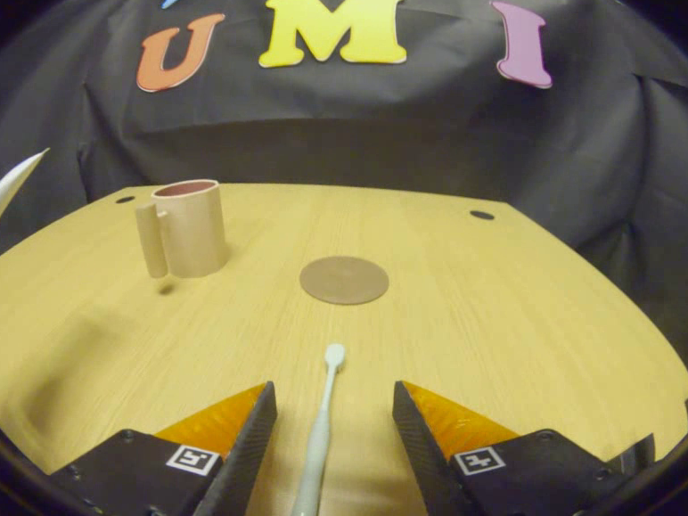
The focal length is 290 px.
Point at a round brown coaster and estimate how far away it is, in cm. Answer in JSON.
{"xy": [344, 280], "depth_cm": 29.8}
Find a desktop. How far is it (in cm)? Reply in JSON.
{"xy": [479, 334], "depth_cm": 22.6}
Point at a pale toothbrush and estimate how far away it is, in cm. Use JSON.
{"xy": [318, 440], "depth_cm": 13.0}
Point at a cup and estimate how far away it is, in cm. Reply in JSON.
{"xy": [189, 227], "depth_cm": 25.0}
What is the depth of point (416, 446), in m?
0.095
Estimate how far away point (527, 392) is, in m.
0.162
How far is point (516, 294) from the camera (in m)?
0.285
